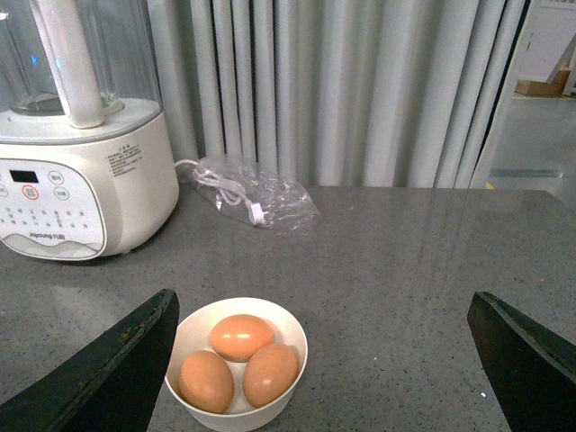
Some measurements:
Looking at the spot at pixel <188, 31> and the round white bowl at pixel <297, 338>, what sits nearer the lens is the round white bowl at pixel <297, 338>.
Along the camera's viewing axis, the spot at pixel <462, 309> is 40 cm out.
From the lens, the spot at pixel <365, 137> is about 67 cm away.
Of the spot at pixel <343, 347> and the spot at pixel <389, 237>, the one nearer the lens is the spot at pixel <343, 347>.
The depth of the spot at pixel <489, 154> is 65 cm.
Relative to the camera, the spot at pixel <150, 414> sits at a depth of 9 cm.
